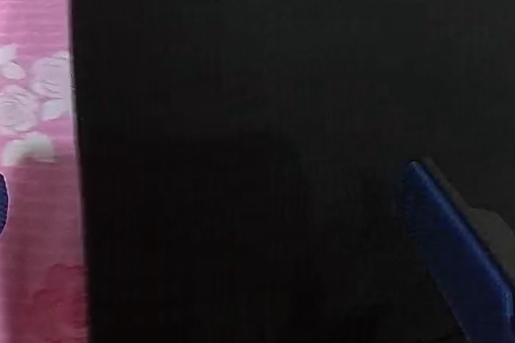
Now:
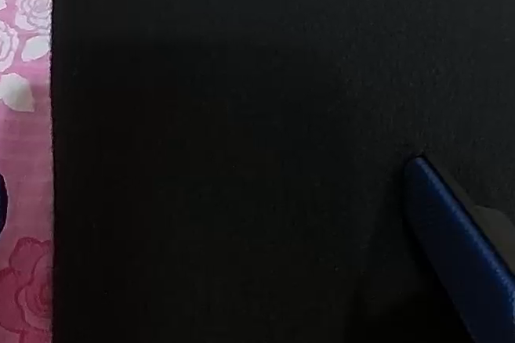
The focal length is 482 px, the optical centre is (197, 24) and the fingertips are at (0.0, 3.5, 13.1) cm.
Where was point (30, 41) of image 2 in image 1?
[47, 103]
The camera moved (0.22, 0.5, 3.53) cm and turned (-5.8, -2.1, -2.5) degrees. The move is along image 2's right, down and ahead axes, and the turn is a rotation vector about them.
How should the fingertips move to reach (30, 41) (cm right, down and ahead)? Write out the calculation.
In image 1: (47, 103)
Lens distortion: small
Corrected for the turn = (47, 103) rotated by (5.8, 2.1, 2.5) degrees = (65, 47)
Parallax in x = 65 − 30 = 35 px
Pixels from centre = 65 − 197 = -132 px
Depth = (focal length × move right − pixels from centre × move ahead) ÷ parallax = (482 × 0.22 − (-132) × 3.53) ÷ 35 = (106.04 − (-465.96)) ÷ 35 = 572 ÷ 35 = 16.3 cm
Right of the camera ≈ -5.9 cm
Down from the camera ≈ 0.6 cm
Offset = (right, down, depth) − fingertips = (-5.9, 0.6, 16.3) − (0.0, 3.5, 13.1) = (-5.9, -2.9, 3.2) cm
If I closed now, would that point be between the fingertips? no
